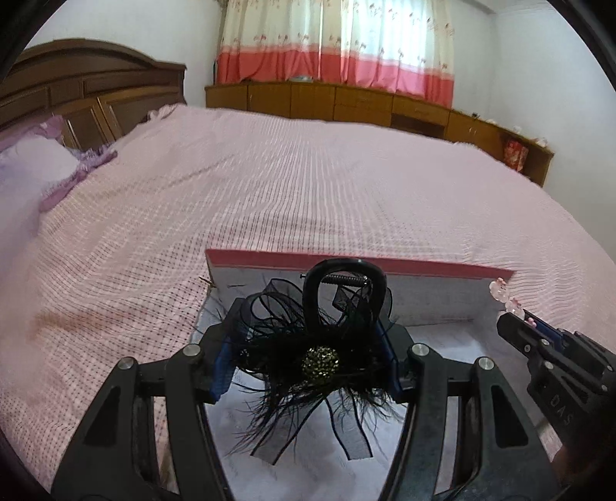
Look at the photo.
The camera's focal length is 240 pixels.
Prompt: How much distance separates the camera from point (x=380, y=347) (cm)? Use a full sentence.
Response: From where the picture was taken, point (x=380, y=347) is about 8.4 cm away.

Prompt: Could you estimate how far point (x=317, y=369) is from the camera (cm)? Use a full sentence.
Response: The camera's distance to point (x=317, y=369) comes out to 8.8 cm.

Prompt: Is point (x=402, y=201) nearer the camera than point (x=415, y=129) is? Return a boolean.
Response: True

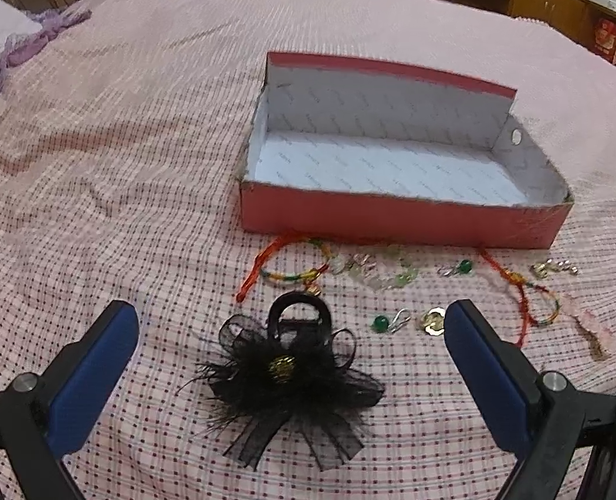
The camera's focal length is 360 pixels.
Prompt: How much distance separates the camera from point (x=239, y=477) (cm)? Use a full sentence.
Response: From where the picture was taken, point (x=239, y=477) is about 14.4 cm away.

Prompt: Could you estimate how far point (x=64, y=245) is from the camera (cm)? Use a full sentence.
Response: The camera's distance to point (x=64, y=245) comes out to 22.5 cm.

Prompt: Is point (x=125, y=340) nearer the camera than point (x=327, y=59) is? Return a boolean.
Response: True

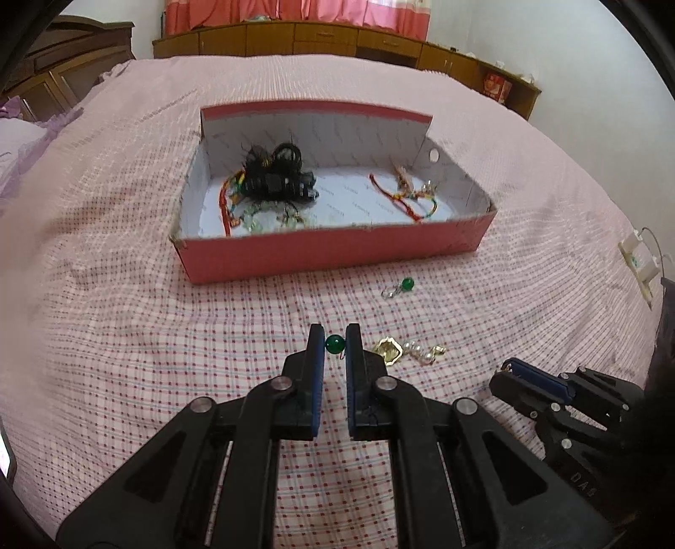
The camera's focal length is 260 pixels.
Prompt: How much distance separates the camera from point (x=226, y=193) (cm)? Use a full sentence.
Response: From where the picture was taken, point (x=226, y=193) is about 24.0 cm away.

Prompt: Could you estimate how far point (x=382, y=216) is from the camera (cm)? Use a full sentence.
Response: The camera's distance to point (x=382, y=216) comes out to 25.1 cm.

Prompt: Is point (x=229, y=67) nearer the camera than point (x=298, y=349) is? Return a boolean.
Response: False

